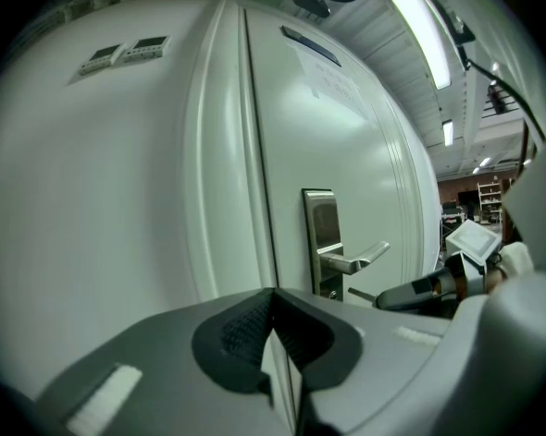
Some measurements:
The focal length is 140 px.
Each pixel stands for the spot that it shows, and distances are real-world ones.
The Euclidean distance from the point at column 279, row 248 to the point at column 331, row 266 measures 9.3 cm.
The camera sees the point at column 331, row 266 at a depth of 20.5 cm.
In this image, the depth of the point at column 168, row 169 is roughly 13.4 cm.
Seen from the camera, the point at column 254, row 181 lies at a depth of 18.5 cm.
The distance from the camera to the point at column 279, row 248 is 19.3 cm.
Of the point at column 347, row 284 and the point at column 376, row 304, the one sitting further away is the point at column 347, row 284.
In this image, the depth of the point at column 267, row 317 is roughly 9.1 cm.
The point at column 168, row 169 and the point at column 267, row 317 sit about 17.9 cm from each other.
